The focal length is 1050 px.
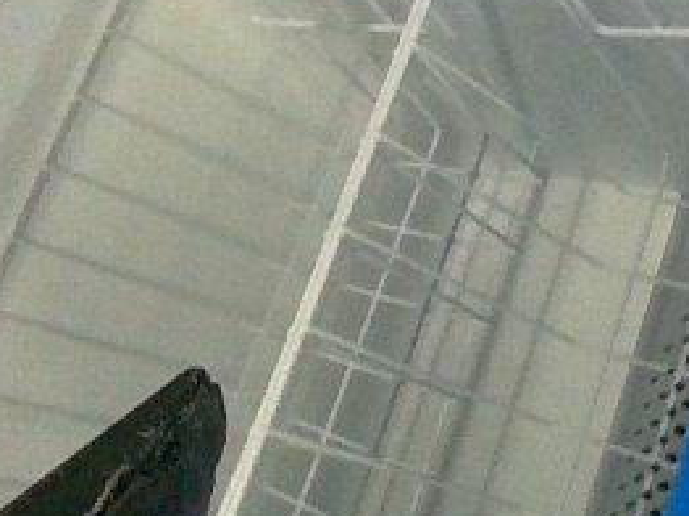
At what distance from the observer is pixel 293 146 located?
2.261 ft

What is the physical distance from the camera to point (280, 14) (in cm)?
60.1

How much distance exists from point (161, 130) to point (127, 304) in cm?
10.1

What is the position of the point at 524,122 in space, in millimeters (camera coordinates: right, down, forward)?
(99, -74, 567)

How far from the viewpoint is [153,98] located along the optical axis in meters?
0.62

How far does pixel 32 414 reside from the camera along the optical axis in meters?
0.60

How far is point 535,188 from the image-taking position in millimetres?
600

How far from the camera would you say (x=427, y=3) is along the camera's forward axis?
1.407ft

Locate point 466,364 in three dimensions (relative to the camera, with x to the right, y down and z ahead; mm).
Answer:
(68, 59, 582)

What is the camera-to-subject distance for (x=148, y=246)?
632 mm

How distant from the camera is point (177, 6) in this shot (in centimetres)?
62.0

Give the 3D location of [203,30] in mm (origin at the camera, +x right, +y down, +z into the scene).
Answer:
(-81, -134, 633)

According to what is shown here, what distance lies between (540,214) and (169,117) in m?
0.22

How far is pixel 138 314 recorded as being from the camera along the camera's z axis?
63.5 centimetres

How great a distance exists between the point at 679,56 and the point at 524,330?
0.649 ft

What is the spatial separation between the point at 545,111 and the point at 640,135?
5.7 cm
